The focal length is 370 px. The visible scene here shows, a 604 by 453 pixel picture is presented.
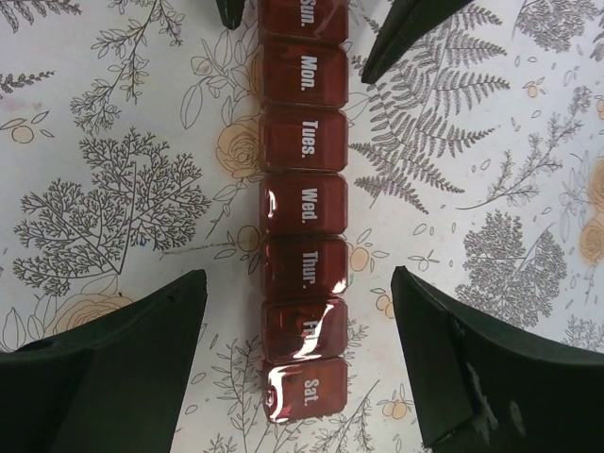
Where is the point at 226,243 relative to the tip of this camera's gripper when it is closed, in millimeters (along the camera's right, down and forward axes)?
(-35, -13, 28)

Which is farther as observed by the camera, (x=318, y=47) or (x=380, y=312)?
(x=380, y=312)

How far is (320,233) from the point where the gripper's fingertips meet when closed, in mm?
27

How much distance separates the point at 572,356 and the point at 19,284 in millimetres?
186

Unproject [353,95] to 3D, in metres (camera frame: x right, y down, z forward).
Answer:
(0.026, -0.070, 0.192)

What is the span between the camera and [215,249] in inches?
6.90

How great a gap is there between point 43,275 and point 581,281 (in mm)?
320

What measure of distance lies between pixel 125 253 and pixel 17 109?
2.77 inches

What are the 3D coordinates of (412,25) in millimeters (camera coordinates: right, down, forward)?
(38, -70, 125)

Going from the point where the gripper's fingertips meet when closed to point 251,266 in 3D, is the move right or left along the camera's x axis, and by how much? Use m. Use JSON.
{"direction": "left", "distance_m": 0.023}

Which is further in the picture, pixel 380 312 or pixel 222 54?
pixel 380 312

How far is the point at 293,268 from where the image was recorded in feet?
0.539

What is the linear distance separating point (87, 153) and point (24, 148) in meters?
0.023

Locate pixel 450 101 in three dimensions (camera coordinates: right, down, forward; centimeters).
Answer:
(8.5, -7.4, 21.1)

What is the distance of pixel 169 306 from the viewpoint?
108 mm

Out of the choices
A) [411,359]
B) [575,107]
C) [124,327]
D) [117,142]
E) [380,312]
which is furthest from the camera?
[575,107]

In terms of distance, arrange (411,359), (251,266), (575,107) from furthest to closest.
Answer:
(575,107)
(251,266)
(411,359)

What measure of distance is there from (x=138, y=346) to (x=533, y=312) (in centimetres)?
24.9

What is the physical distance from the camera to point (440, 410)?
0.323ft

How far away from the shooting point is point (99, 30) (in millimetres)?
154

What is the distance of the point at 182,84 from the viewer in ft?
0.543

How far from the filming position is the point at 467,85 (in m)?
0.214

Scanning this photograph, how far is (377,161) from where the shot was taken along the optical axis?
0.653 ft

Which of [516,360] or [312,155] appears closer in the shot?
[516,360]

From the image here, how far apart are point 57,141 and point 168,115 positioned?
0.046 meters

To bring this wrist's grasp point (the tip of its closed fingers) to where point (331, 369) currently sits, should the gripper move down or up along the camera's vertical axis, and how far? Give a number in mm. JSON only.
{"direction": "down", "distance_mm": 46}

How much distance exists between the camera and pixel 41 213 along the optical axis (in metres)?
0.152
